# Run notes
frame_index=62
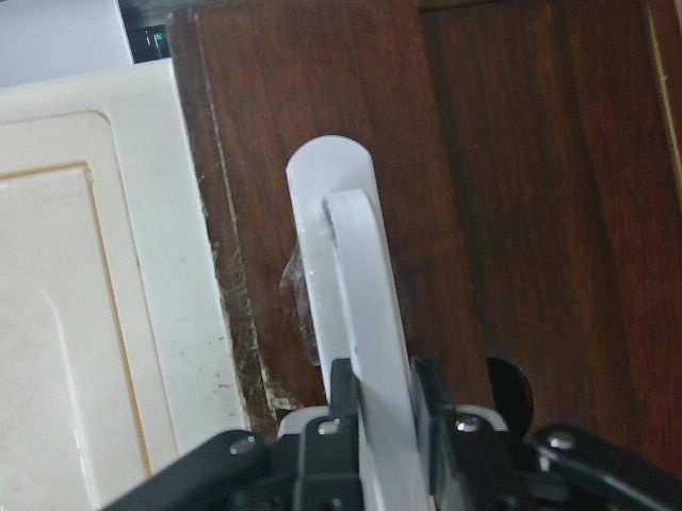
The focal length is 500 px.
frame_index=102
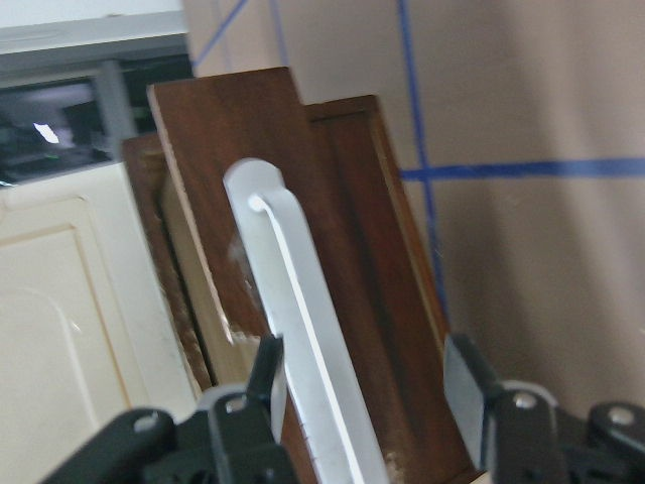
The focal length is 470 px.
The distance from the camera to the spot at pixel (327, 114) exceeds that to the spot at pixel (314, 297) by 0.154 meters.
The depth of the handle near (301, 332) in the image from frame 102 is 0.231 meters.
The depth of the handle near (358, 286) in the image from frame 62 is 0.142 meters.
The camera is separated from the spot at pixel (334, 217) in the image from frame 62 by 0.145 meters.
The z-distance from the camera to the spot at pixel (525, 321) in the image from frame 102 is 0.314 meters.
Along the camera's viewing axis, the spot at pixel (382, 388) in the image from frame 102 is 0.358 meters out.
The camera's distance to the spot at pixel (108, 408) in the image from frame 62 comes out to 0.189 meters.
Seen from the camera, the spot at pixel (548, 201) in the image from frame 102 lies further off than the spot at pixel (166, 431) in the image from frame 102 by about 0.169 meters.
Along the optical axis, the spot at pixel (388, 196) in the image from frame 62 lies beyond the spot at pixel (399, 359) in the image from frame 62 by 0.049 meters.
